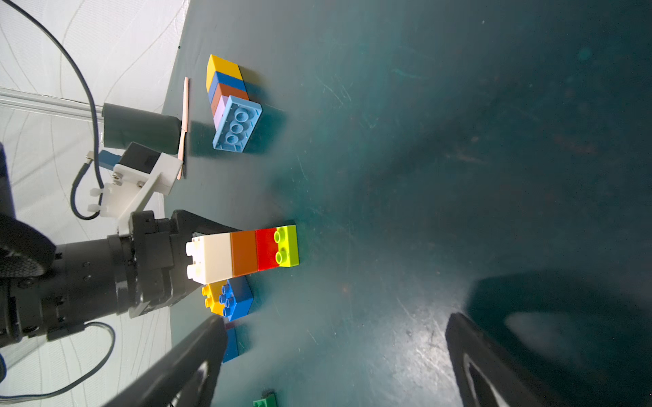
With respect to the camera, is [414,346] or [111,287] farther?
[111,287]

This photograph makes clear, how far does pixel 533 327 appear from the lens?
0.088 meters

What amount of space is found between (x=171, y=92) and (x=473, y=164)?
743 mm

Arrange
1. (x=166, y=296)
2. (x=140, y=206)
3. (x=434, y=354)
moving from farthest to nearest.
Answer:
(x=140, y=206) > (x=166, y=296) > (x=434, y=354)

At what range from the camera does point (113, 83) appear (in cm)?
61.1

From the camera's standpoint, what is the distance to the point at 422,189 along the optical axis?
0.119 m

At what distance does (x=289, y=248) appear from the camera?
18.7 centimetres

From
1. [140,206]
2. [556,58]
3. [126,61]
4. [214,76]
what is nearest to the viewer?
[556,58]

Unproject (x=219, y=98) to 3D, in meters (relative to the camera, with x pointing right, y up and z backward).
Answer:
(-0.120, 0.104, -0.249)

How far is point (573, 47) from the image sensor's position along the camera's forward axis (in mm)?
82

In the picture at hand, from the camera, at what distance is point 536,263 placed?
0.287 feet

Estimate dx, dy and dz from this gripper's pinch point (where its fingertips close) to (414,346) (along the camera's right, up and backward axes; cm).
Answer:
(4.5, -2.1, -2.5)

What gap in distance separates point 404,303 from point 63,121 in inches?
37.70

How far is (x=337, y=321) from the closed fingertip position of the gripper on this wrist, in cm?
7.0

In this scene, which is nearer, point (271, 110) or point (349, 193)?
point (349, 193)

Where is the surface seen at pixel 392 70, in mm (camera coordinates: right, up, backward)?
(37, 71, -133)

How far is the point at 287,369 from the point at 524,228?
20.4cm

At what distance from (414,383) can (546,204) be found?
0.102 m

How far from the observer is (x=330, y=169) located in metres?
0.168

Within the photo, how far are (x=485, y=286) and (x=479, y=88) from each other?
0.268 feet

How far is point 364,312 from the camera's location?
0.471 feet

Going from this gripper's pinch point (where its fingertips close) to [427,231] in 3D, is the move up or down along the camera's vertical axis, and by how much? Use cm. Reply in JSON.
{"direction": "up", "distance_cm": 3.6}

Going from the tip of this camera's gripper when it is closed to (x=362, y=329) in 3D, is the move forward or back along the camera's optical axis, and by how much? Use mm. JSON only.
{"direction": "forward", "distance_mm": 49}

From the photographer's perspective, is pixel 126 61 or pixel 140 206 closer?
pixel 140 206

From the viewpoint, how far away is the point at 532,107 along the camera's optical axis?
0.089m

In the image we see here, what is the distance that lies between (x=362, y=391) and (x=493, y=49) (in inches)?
7.31

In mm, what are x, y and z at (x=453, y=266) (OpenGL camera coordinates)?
(59, -29, -108)
